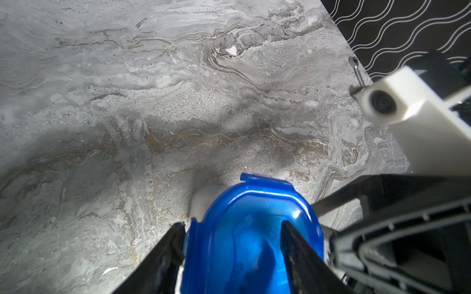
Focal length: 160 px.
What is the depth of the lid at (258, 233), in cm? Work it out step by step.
Real size ≈ 8.3 cm
Endpoints: (187, 233), (322, 233)
Size in pixels = 322 - 187 = 135 px
Distance = focal length * real size / size in pixels = 160 * 8.3 / 135 = 9.8 cm
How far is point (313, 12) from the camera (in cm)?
36.1
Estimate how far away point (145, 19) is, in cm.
24.0
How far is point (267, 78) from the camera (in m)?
0.29
